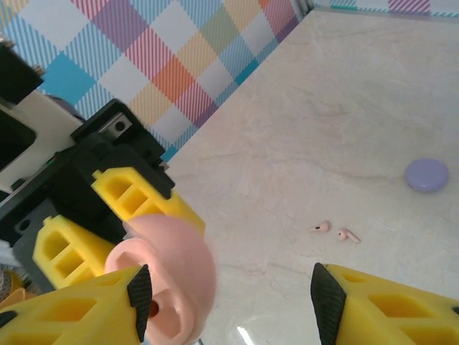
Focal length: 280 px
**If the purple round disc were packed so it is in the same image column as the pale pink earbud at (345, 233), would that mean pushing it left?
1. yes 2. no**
1.

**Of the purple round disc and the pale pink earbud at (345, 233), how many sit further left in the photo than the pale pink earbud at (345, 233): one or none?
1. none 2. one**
1.

